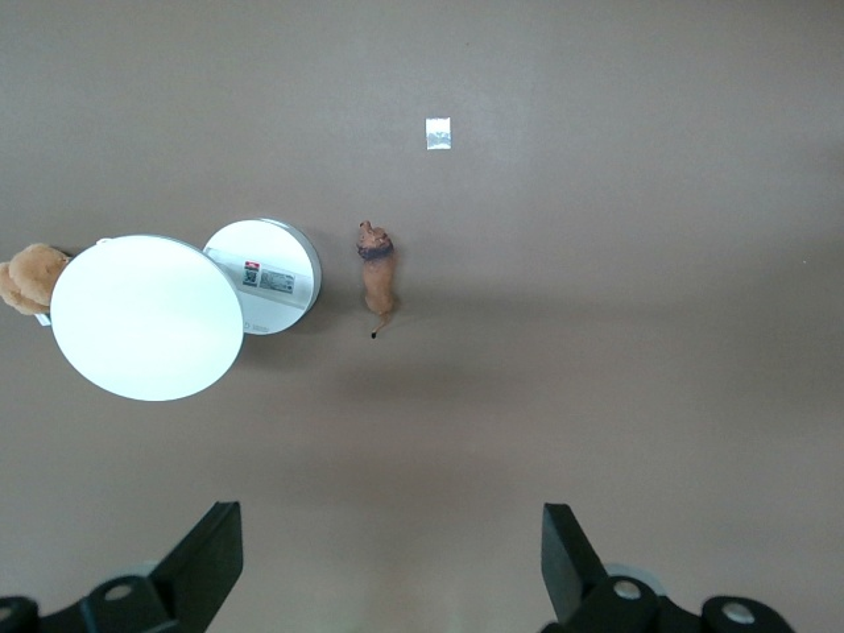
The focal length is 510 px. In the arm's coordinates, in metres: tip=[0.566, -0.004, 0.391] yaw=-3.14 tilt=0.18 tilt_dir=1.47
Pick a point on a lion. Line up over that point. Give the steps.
Lion: pixel (377, 269)
Spot straight below the gripper: (422, 281)
Error right in the image: about -0.041 m
Error up in the image: about 0.023 m
Image right, in the arm's axes = (cos(yaw), sin(yaw)) = (cos(-3.14), sin(-3.14)) = (-1.000, -0.002)
Image up, in the arm's axes = (-sin(yaw), cos(yaw)) = (0.002, -1.000)
Move = error right * image right + error up * image up = -0.041 * (-1.000, -0.002) + 0.023 * (0.002, -1.000) = (0.041, -0.023) m
Goal = tip + move = (0.566, -0.004) + (0.041, -0.023) = (0.607, -0.027) m
Distance to move = sqrt(0.041^2 + (-0.023)^2) = 0.047 m
Lined up before the move (within 0.02 m)? 0.047 >= 0.02, so no
